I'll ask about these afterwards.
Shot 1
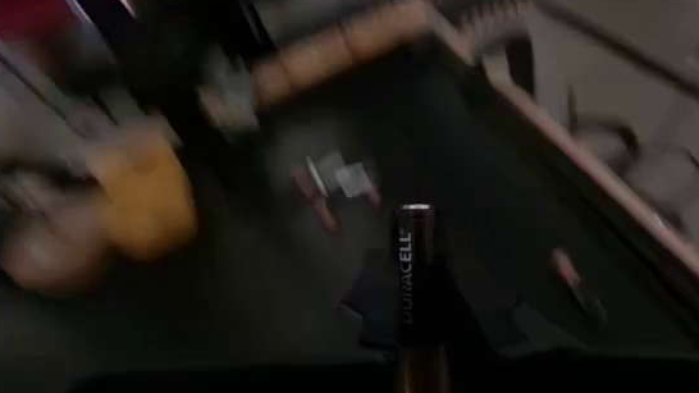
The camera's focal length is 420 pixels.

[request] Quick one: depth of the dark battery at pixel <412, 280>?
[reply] About 3.5 in.
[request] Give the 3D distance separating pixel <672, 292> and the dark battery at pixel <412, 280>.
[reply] About 11.7 in.
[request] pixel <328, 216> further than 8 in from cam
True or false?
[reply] True.
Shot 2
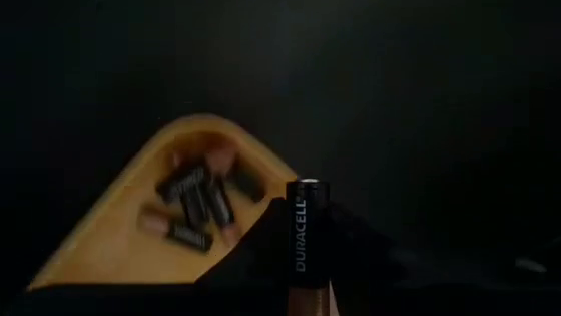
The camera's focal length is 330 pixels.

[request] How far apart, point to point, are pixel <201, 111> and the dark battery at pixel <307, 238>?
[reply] About 5.5 in.
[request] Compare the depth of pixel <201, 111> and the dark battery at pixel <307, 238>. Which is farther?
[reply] Pixel <201, 111>.
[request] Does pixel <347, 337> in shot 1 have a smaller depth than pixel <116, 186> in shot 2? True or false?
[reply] True.
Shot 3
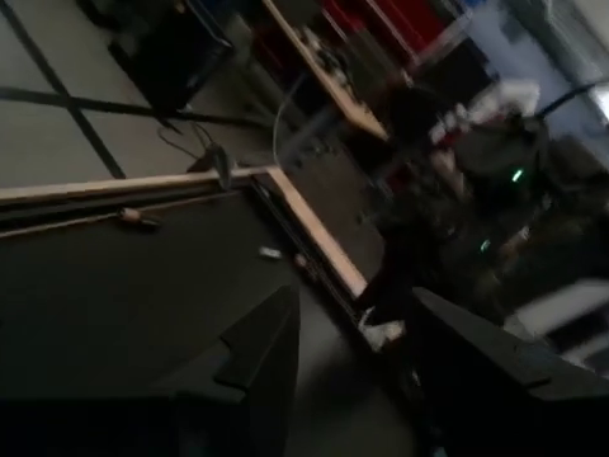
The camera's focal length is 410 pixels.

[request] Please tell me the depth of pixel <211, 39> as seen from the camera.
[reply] About 86.0 in.
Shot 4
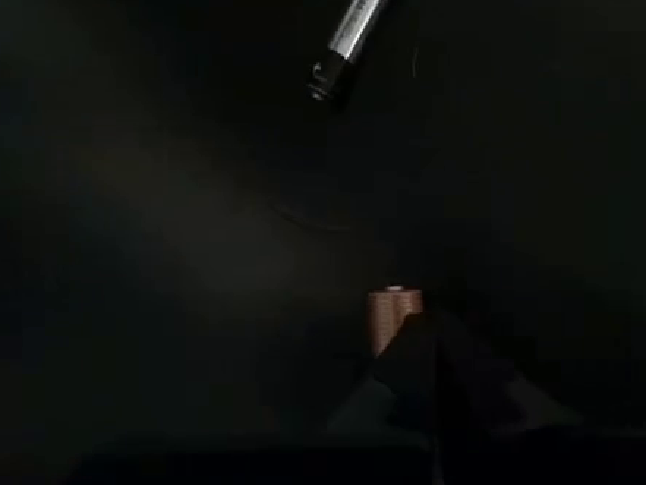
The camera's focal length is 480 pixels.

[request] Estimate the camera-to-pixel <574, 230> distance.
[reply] About 4.9 in.
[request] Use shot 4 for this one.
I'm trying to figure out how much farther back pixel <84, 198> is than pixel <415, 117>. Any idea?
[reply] About 1.0 in.
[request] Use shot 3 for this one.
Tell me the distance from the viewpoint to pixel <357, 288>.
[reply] About 29.8 in.
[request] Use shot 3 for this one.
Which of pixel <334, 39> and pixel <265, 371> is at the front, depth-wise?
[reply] Pixel <265, 371>.
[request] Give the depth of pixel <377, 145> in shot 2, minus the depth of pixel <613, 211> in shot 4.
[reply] 5.6 in.
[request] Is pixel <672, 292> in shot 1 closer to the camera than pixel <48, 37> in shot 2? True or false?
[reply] False.
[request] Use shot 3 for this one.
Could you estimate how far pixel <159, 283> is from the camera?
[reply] About 16.5 in.
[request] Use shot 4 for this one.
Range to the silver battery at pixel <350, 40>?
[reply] About 5.5 in.
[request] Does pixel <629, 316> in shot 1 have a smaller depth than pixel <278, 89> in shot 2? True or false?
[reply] False.
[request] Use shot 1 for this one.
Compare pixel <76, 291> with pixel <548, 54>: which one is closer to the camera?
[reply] Pixel <76, 291>.
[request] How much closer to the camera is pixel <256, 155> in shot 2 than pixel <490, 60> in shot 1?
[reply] 12.3 in.
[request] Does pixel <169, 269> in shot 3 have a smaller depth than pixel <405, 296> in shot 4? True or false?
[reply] False.
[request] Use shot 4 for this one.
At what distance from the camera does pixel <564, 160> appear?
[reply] About 5.0 in.
